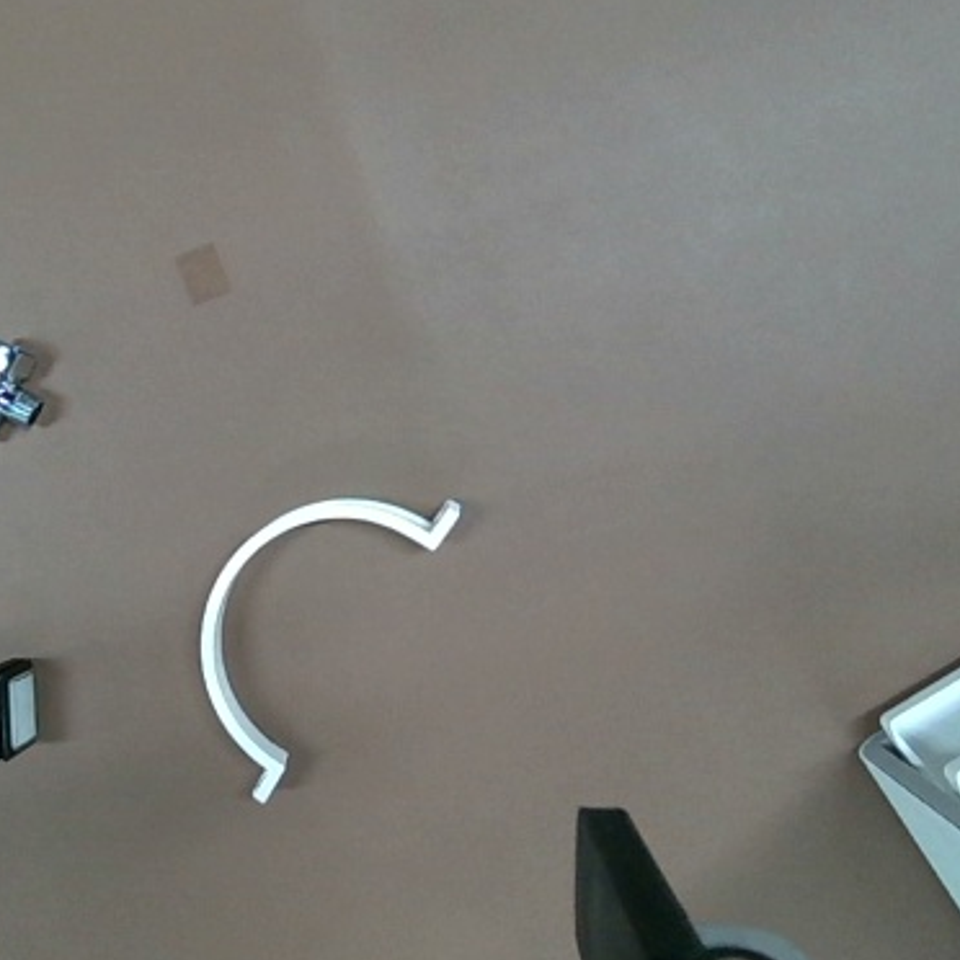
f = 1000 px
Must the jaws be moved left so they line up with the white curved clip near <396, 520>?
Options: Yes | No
No
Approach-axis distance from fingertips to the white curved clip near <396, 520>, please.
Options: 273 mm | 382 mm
382 mm
